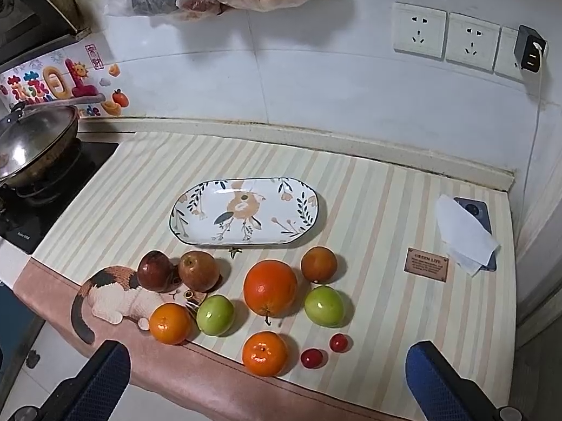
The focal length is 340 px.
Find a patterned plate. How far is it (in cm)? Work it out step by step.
Position in the image: (183, 216)
Endpoints: (169, 217), (322, 211)
Apparent span = √((322 − 169)² + (217 − 211)²) = 153 px
Actual span ≈ 28.2 cm
Distance = focal length × actual span ÷ apparent span = 340 × 28.2 ÷ 153 = 62.7 cm
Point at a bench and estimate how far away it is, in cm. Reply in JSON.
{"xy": [378, 206], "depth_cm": 58.8}
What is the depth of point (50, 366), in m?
1.302
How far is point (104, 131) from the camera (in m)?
0.918
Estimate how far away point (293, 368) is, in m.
0.443
